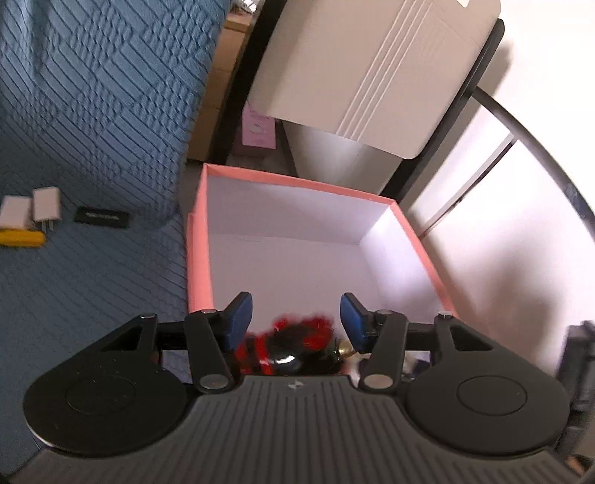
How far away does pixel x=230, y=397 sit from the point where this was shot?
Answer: 5.4 cm
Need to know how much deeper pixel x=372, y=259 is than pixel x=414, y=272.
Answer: 9.1 cm
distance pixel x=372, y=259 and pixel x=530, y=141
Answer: 35.1 cm
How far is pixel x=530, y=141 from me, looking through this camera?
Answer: 32.1 cm
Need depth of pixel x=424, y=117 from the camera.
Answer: 36.7 cm
